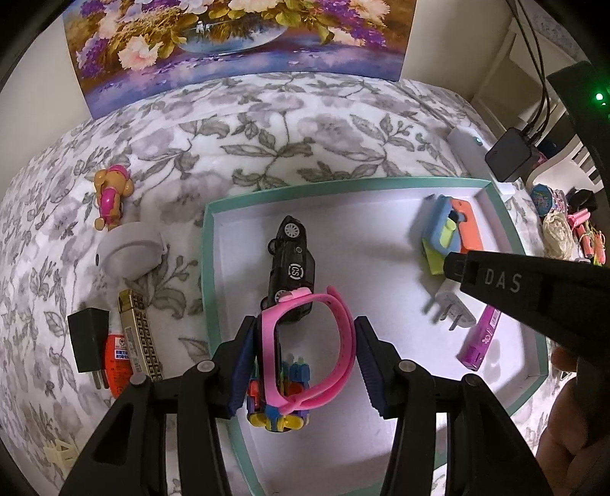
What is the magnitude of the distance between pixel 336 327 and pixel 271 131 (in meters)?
0.209

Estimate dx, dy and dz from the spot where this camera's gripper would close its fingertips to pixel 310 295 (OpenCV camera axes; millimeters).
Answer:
(3, -18, -14)

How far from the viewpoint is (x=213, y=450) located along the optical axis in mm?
42

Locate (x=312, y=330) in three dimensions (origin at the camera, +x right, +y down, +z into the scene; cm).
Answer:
(0.6, 4.8, 16.0)

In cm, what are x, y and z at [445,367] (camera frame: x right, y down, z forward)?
(11.6, 8.6, 15.3)

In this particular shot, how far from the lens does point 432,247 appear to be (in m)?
0.169

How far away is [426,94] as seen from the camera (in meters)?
0.300

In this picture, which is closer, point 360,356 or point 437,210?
point 360,356

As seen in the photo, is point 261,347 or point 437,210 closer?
point 261,347

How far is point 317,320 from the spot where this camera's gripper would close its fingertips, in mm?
34

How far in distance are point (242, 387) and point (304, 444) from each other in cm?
10.1

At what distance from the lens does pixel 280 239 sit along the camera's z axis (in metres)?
0.151

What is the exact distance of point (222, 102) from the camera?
0.812ft

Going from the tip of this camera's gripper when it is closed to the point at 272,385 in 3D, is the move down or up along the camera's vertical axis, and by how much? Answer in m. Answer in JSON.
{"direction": "down", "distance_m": 0.022}

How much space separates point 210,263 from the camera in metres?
0.151

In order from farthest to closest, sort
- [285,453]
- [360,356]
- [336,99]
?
[336,99], [285,453], [360,356]

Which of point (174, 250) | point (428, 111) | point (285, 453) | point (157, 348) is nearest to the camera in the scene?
point (285, 453)

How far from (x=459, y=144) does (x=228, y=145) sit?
29.0 centimetres

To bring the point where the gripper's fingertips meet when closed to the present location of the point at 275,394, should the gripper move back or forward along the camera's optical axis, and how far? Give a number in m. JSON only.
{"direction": "back", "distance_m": 0.035}

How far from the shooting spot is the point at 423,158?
0.231 metres

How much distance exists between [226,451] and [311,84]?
0.431m

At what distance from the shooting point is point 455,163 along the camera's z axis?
0.775 feet

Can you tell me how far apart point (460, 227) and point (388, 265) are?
0.267 ft

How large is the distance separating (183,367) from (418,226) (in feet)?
0.755

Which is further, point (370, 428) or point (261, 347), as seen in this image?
point (370, 428)

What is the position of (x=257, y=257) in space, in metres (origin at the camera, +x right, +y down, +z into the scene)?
(-0.035, -0.004, 0.176)

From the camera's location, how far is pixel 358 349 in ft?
0.339
